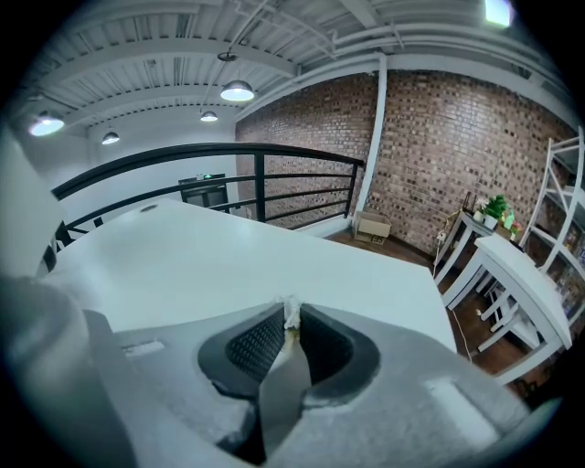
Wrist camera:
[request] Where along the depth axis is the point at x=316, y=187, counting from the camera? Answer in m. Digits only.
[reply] 2.6
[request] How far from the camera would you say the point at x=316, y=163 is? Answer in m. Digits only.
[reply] 2.4
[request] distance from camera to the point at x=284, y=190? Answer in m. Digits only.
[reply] 3.4
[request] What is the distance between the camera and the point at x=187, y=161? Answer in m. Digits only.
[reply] 4.1
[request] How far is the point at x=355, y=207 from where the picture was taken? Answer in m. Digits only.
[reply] 2.1
